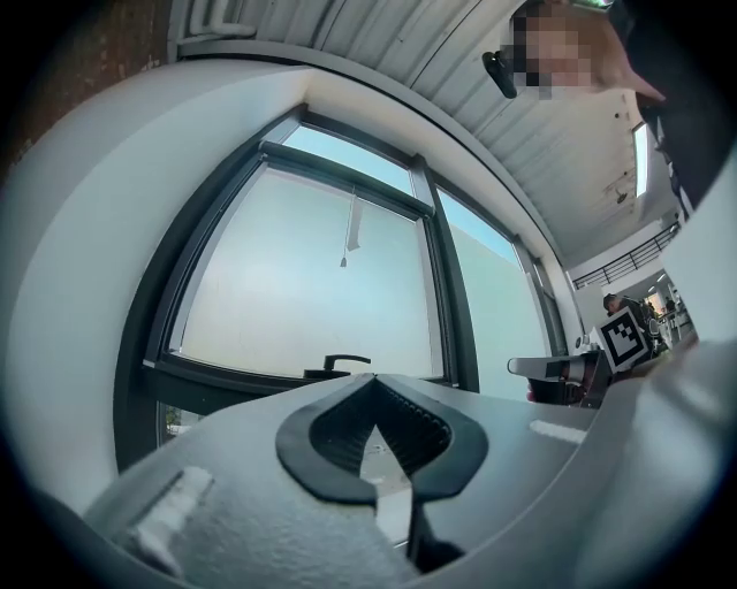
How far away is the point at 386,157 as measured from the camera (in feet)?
3.583

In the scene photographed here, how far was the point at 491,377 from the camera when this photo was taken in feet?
2.249

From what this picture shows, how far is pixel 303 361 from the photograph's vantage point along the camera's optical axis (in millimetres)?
398

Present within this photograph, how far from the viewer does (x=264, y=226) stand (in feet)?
1.584

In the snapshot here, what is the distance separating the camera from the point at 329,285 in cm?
51.2

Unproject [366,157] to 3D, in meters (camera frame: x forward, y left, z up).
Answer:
(0.994, 0.031, 0.873)

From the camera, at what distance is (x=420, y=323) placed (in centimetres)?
62.0

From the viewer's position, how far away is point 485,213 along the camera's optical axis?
1506 millimetres

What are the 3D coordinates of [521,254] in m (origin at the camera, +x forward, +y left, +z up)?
(1.678, -1.793, 0.395)

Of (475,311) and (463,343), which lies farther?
(475,311)

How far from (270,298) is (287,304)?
0.049 metres

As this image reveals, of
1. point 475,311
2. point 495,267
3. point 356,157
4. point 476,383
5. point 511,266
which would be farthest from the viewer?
point 511,266

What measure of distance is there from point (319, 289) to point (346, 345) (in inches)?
7.04

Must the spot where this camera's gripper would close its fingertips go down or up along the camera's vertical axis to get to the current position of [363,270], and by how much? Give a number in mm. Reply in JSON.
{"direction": "up", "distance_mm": 111}

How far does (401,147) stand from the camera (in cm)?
106.9

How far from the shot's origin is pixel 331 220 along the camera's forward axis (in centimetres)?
61.0

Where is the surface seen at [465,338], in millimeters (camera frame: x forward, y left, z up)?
(538, -323, -176)

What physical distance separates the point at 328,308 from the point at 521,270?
6.684 ft

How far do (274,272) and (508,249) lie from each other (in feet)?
7.349

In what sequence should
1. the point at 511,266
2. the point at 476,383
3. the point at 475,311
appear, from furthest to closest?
1. the point at 511,266
2. the point at 475,311
3. the point at 476,383

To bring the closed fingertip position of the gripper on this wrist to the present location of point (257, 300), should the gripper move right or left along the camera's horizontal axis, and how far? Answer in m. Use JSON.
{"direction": "left", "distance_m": 0.304}

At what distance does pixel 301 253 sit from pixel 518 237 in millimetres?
2479

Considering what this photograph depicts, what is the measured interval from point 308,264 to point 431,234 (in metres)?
0.559

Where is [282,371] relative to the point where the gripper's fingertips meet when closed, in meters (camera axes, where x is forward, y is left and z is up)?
(0.257, 0.221, -0.148)

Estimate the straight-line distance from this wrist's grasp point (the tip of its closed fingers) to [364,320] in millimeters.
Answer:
415

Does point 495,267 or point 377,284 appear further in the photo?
point 495,267

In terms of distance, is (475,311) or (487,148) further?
(487,148)
